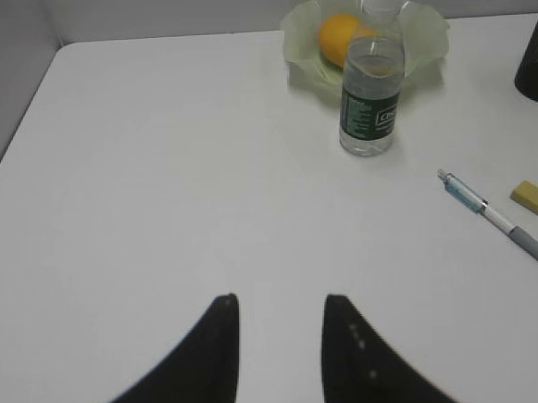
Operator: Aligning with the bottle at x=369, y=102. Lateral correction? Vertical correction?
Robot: right: 94 mm; up: 7 mm
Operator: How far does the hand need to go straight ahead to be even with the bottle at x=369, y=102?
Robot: approx. 353 mm
